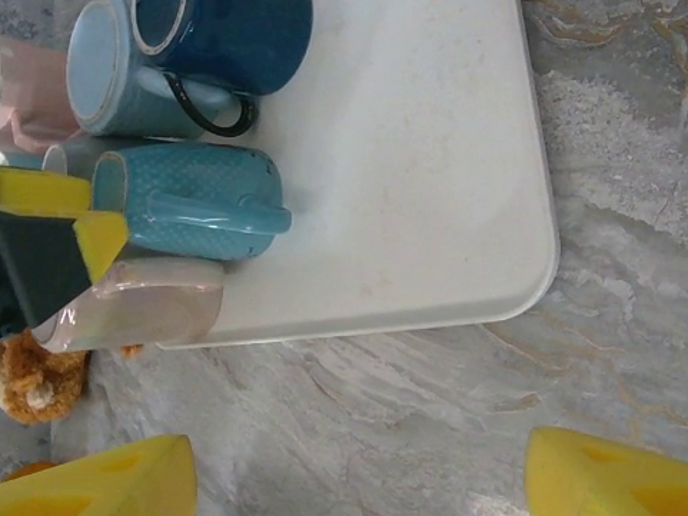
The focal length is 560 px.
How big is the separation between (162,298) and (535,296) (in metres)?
0.264

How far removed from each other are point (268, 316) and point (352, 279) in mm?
87

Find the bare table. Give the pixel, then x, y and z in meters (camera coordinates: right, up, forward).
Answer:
(667,189), at (0.130, 0.028, 0.220)

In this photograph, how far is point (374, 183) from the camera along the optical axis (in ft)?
1.069

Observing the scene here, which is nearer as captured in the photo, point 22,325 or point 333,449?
point 22,325

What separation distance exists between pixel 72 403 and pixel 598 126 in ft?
1.947

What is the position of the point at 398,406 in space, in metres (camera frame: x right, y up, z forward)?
(0.031, -0.084, 0.319)

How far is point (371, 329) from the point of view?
1.049 ft

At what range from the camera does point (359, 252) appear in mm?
335

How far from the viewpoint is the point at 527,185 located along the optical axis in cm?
25.8

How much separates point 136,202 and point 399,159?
6.09 inches

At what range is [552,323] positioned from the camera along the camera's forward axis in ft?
0.833

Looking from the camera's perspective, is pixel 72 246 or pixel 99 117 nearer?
pixel 72 246

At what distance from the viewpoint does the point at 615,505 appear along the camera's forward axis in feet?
0.213

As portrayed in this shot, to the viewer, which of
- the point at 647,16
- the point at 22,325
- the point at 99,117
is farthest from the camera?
the point at 99,117

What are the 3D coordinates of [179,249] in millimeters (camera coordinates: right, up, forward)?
(-106, 6, 361)

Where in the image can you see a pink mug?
[138,303]

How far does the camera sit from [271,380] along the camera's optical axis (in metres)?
0.399

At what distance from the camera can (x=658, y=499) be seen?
70mm
